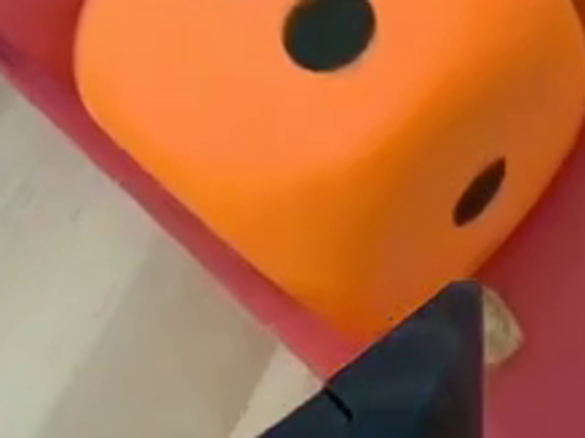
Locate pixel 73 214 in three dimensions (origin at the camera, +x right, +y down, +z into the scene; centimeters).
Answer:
(-6.5, -0.2, 29.3)

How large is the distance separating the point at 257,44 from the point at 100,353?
141 mm

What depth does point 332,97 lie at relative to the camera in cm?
15.4

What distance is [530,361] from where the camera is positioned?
22.7 centimetres

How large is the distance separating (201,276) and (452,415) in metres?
0.20

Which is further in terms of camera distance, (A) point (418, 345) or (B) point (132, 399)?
(B) point (132, 399)

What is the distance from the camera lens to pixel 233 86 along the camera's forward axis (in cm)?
16.0

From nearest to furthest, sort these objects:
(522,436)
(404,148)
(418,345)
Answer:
(418,345), (404,148), (522,436)

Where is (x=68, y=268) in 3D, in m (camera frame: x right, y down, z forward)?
(-0.065, 0.014, 0.287)

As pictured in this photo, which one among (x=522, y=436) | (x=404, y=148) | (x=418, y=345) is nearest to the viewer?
(x=418, y=345)

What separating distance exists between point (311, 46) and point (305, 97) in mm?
10

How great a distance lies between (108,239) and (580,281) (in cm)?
14.5

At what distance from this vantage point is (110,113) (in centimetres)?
17.1

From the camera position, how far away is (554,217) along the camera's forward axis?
0.777ft

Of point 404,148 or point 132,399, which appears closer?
point 404,148

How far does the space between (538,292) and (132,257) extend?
0.408 feet

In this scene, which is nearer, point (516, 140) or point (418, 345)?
point (418, 345)

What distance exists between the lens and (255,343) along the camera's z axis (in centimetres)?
25.8

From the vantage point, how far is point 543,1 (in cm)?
16.2

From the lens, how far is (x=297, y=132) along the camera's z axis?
0.505 ft

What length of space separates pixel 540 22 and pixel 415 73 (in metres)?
0.03

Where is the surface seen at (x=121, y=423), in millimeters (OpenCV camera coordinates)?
(-45, 57, 264)

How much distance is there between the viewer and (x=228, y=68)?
0.16 metres
